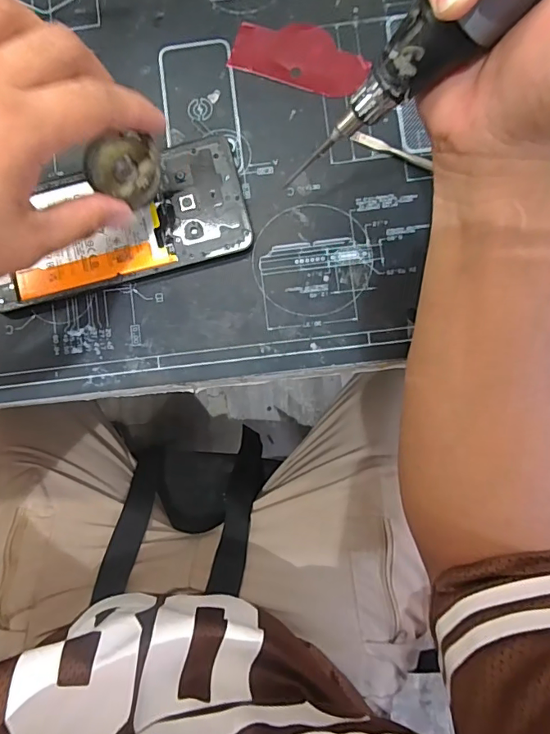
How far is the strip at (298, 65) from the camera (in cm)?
29.3
